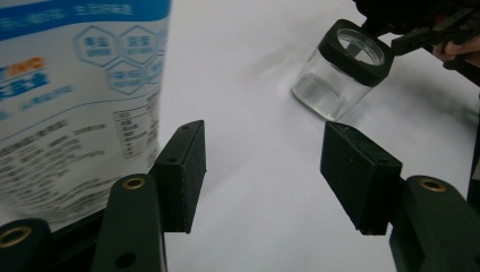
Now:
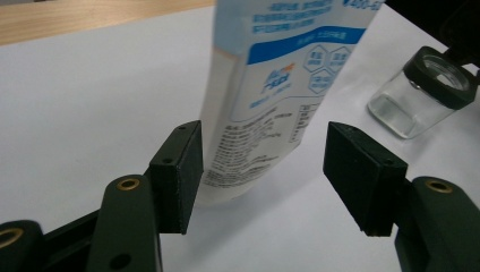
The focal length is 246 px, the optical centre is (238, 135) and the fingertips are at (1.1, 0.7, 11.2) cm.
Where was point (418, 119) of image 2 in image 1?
[347, 97]
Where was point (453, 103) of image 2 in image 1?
[370, 81]
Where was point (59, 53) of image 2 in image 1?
out of view
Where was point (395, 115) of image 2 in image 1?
[323, 96]
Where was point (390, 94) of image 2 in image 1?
[316, 73]
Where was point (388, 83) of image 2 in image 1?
[308, 62]
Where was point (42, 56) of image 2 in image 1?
out of view
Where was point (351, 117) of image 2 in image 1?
[274, 104]
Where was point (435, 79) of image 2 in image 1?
[350, 58]
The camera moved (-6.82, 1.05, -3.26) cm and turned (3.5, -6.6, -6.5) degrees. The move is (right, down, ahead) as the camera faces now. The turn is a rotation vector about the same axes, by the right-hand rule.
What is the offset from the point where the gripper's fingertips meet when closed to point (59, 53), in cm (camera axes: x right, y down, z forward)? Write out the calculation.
Match in image 1: out of view, so can't triangulate
Depth ≈ 24.6 cm
Right of the camera ≈ -18.2 cm
Down from the camera ≈ -8.3 cm
Offset = (right, down, depth) − fingertips = (-18.2, -8.3, 24.6) − (1.1, 0.7, 11.2) = (-19.3, -9.0, 13.4) cm
Would the fingertips close on that exact spot? no
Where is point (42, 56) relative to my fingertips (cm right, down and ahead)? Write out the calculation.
Match in image 1: out of view, so can't triangulate
Depth ≈ 23.9 cm
Right of the camera ≈ -19.3 cm
Down from the camera ≈ -7.8 cm
Offset = (right, down, depth) − fingertips = (-19.3, -7.8, 23.9) − (1.1, 0.7, 11.2) = (-20.4, -8.5, 12.7) cm
Would the fingertips close on that exact spot? no
